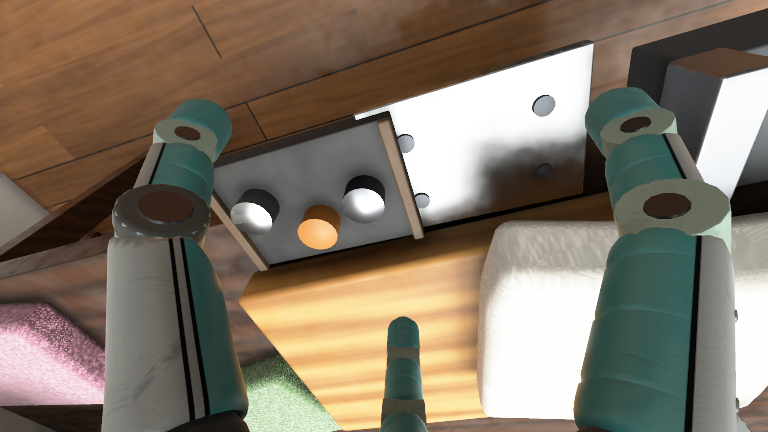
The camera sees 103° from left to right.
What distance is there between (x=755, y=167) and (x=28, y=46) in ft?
5.310

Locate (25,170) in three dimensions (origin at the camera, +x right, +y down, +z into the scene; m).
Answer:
(-1.418, -0.180, 1.226)

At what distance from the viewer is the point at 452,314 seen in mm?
315

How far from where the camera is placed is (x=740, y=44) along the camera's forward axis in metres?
0.179

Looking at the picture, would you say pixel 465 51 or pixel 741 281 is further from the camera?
pixel 465 51

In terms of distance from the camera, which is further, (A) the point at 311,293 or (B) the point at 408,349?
(A) the point at 311,293

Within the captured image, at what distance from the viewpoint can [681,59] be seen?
182 mm

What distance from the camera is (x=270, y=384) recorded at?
45.5 cm

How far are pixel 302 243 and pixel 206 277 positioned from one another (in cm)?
25.8

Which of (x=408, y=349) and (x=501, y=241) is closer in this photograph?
(x=408, y=349)

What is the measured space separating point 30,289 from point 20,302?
4.6cm

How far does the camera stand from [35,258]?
1.410 ft

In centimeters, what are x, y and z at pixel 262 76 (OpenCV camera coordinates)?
(-38.6, -44.3, 98.5)

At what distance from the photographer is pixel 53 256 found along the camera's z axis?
0.415 metres

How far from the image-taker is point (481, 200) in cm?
29.5

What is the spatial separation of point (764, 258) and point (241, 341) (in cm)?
55.7

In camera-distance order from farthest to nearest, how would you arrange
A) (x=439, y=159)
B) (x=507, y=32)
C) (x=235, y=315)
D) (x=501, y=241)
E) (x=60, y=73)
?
1. (x=60, y=73)
2. (x=507, y=32)
3. (x=235, y=315)
4. (x=439, y=159)
5. (x=501, y=241)

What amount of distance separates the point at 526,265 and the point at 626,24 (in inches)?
41.96

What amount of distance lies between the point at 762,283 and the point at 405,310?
243 mm

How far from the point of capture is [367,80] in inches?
38.62

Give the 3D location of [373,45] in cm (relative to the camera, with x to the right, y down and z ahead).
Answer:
(-3.1, -50.7, 92.2)

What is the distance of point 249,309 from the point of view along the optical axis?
0.327 meters

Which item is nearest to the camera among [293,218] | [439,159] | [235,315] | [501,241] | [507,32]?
[501,241]
